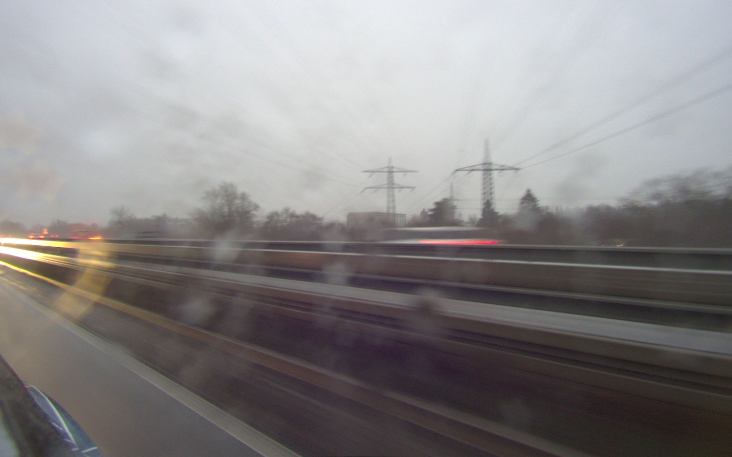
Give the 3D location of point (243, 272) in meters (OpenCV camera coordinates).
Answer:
(-2.33, 0.88, 7.58)

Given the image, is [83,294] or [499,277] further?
[83,294]

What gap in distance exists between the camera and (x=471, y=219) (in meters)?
4.18

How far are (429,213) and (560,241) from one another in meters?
1.53

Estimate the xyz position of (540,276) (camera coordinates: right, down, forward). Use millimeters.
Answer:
(1274, 339, 2682)

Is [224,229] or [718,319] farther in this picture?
[224,229]

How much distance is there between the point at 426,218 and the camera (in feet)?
16.3

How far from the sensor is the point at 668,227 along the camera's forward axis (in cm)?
328

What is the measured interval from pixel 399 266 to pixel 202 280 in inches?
349

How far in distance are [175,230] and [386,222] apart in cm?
4882

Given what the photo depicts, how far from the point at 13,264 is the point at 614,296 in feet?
76.9

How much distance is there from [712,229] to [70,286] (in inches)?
504

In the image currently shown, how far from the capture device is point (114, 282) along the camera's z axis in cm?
944

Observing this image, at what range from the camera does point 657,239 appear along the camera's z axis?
3.27 metres

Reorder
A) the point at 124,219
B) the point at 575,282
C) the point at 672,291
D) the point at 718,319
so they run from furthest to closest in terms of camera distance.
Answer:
1. the point at 124,219
2. the point at 718,319
3. the point at 575,282
4. the point at 672,291

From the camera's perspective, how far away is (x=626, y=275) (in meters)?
2.39

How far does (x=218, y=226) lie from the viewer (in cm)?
4247

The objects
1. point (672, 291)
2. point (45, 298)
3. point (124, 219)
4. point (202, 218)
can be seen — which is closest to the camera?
point (672, 291)

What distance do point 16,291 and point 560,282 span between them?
1327 centimetres

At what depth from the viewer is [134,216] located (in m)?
64.7

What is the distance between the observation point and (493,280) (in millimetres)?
2943

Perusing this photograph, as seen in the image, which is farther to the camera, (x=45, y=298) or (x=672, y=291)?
(x=45, y=298)

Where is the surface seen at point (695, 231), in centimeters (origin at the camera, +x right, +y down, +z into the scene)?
(276, 3, 313)
